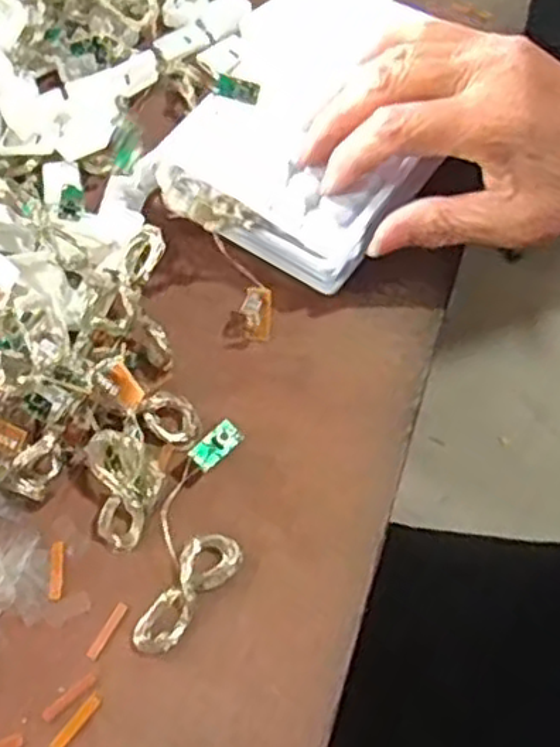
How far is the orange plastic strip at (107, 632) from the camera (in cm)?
29.9
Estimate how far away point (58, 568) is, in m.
0.31
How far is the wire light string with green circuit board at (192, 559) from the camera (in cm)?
30.9
